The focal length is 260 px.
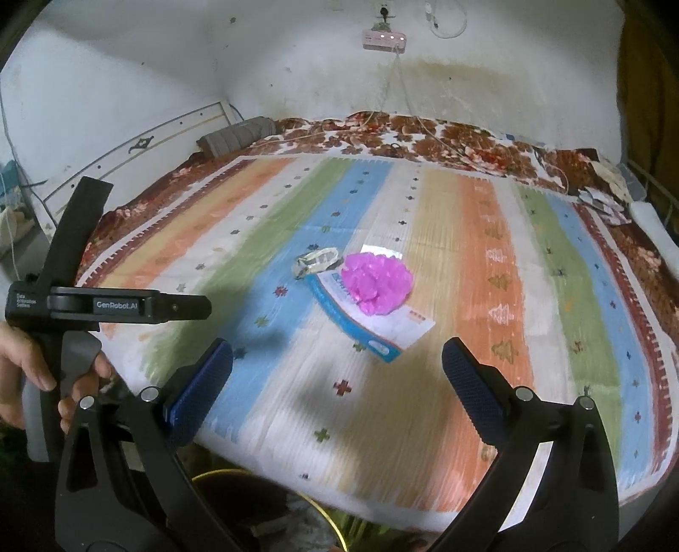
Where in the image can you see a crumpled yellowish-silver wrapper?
(316, 261)

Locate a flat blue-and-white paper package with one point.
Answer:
(374,322)

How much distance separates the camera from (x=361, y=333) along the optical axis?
32.0 centimetres

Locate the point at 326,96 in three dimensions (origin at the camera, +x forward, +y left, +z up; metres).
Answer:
(1.055, 0.049, 0.822)

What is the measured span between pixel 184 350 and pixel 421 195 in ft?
1.92

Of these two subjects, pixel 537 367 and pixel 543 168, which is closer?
pixel 537 367

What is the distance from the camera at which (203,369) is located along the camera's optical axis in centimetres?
8.1

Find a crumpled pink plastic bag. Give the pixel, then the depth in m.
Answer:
(377, 283), 0.313 m

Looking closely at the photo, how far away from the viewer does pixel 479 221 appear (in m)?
0.50

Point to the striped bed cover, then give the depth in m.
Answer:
[487, 297], 0.350 m

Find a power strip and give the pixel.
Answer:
(384, 40)

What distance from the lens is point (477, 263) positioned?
1.335ft

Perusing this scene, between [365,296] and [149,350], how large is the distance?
1.132 feet

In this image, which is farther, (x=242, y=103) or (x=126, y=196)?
(x=242, y=103)

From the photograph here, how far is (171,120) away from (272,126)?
1.755 ft

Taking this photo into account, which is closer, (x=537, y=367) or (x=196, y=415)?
(x=196, y=415)

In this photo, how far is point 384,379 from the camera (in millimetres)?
272

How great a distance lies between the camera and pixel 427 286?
0.38 metres

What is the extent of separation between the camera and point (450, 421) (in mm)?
225

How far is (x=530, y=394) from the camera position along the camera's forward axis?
0.195 ft

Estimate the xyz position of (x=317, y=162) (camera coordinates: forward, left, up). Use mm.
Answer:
(813, 65, 350)

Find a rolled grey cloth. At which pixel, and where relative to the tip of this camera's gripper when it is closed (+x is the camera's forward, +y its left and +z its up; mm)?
(238, 138), offset (935, 467, 650)

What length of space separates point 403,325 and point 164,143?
50.49 inches
